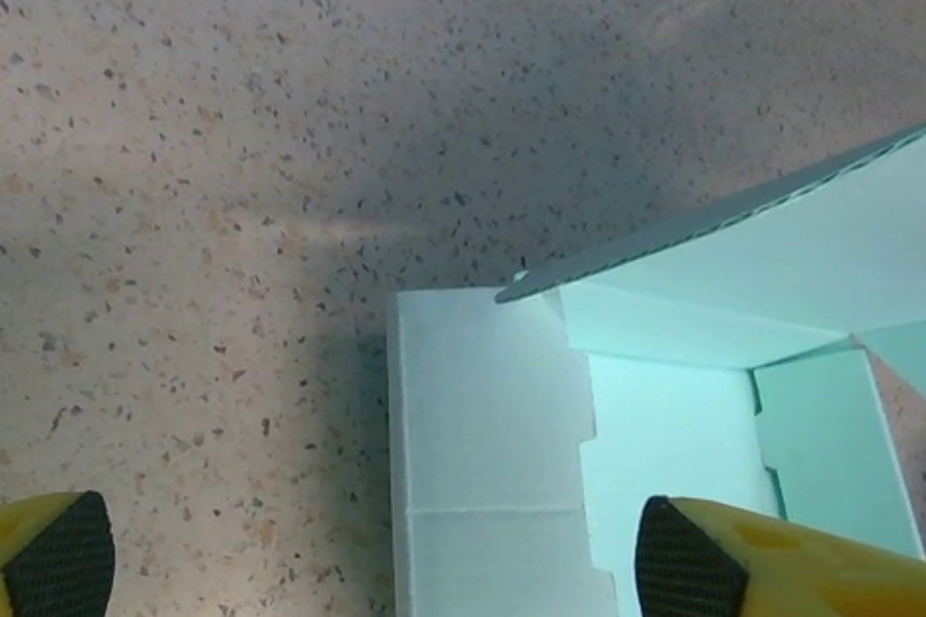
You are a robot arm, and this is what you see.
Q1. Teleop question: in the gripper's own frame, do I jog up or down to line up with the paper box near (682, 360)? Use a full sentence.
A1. For pointing at the paper box near (682, 360), the required vertical shift in the tool frame is down.

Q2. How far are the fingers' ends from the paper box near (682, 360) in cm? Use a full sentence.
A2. Distance from the claw tips to the paper box is estimated at 20.0 cm.

